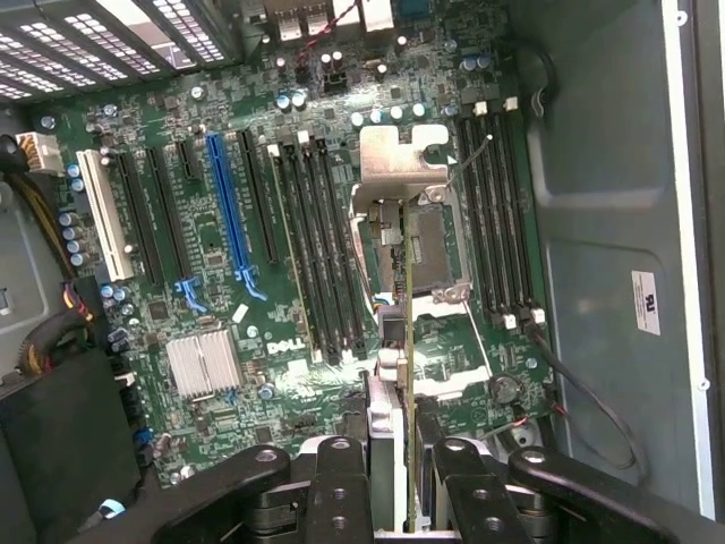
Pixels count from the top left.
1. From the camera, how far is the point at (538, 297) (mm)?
It's 320 mm away.
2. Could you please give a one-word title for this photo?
Electronics
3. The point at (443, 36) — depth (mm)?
The camera is 293 mm from the point at (443, 36).
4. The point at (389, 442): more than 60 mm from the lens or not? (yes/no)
yes
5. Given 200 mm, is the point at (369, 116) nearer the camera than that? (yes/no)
no
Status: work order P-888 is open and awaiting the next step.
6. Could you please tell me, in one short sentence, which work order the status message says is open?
The open work order is P-888.
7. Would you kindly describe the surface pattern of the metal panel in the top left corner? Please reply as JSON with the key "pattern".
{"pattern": "rows of small perforated holes"}
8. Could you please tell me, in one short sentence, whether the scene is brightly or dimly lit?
The scene is brightly lit.
